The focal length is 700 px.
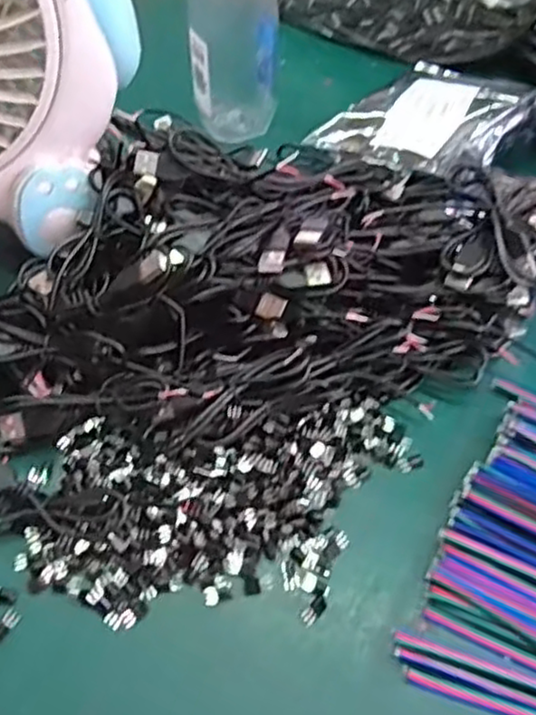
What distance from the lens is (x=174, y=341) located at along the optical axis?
14.43 inches

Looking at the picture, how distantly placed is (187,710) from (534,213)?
30.1cm

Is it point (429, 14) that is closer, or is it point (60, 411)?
point (60, 411)

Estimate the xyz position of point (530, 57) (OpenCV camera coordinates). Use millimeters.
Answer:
(205, -235, 533)

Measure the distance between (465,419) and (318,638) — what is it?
131mm

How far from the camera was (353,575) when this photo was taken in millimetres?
311

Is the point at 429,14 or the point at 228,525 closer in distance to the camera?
the point at 228,525

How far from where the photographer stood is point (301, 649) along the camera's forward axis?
0.961ft

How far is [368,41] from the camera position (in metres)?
0.560

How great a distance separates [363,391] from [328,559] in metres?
0.093

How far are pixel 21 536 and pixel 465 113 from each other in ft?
1.220

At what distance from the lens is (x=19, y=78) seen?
342mm

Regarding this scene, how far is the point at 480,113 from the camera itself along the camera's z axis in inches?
17.78

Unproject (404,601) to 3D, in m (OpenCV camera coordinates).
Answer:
(0.058, 0.103, 0.304)

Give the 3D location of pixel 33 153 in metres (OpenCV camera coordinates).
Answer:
(-0.131, -0.113, 0.379)

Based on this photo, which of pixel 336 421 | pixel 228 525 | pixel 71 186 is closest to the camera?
pixel 228 525

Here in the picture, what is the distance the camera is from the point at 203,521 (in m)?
0.314

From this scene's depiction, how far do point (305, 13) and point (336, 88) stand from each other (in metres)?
0.091

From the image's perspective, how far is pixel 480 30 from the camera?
52.3cm

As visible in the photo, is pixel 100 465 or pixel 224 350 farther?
pixel 224 350

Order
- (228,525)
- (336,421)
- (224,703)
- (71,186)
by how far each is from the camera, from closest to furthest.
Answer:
(224,703) < (228,525) < (336,421) < (71,186)

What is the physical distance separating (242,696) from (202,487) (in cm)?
8.5

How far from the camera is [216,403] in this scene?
33.9 cm
